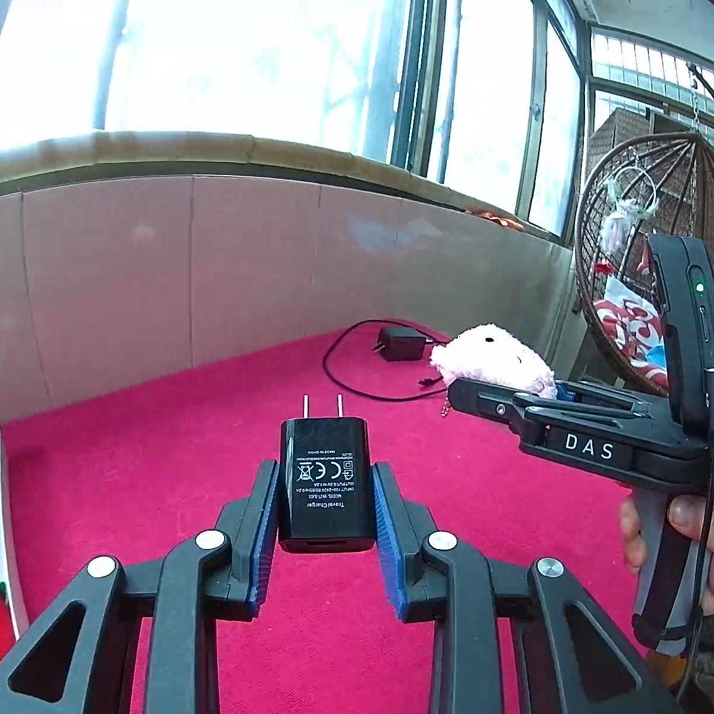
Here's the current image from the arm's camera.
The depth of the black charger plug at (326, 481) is 108 millimetres.
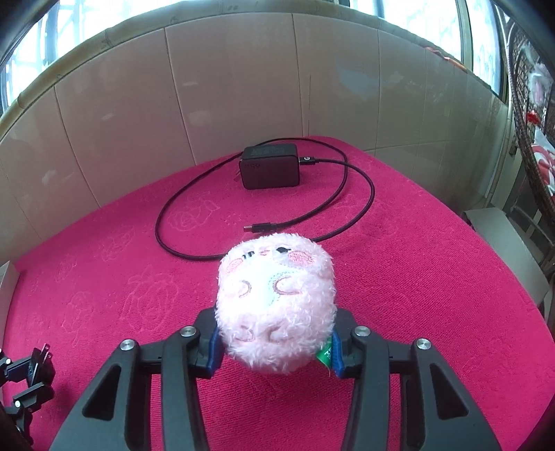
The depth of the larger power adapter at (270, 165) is 229 millimetres.
